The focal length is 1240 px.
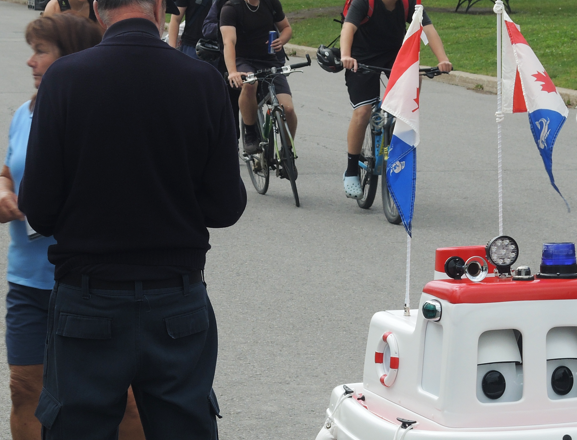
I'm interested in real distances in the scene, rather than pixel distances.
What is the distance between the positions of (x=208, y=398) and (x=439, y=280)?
915 mm

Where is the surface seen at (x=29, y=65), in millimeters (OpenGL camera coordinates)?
(-851, 509, -4094)

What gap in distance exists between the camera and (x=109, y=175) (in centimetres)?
307

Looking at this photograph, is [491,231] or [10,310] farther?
[491,231]

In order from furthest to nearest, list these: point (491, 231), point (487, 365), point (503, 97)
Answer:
point (491, 231) → point (503, 97) → point (487, 365)

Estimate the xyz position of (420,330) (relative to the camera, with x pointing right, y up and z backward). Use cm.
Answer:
(40, -33, -377)

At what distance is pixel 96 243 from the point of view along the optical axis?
3083 millimetres

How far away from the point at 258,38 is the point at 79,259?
809cm

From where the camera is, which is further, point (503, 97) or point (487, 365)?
point (503, 97)

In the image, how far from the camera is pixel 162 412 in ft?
10.4

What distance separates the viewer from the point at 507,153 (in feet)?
42.8

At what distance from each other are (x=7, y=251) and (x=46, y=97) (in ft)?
18.5

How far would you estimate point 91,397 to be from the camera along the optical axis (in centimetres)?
310

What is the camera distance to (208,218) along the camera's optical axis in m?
3.24

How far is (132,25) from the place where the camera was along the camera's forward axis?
3.14m

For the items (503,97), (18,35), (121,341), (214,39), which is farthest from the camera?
(18,35)

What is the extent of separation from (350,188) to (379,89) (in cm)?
85

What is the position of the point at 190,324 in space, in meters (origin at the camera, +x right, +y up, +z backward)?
(-0.25, -0.26, -3.14)

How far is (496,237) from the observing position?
142 inches

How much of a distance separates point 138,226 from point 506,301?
114 centimetres

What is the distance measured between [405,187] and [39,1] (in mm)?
7896

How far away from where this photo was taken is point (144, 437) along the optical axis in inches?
156

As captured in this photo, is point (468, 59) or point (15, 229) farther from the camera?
point (468, 59)
